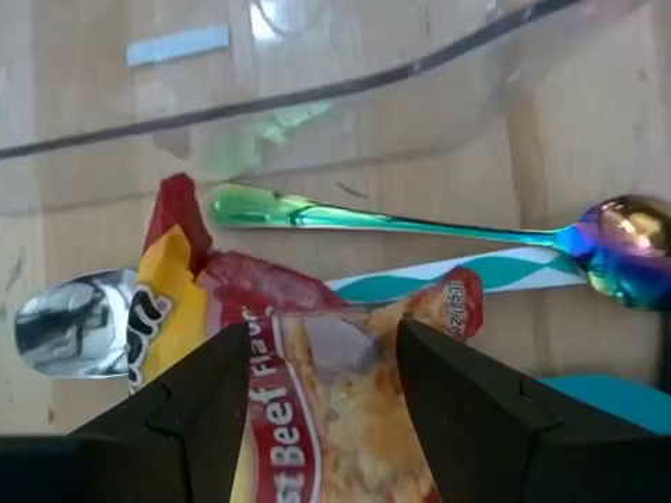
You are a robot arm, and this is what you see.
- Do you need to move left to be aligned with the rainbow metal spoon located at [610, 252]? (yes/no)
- no
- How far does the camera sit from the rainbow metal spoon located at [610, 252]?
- approx. 13.7 centimeters
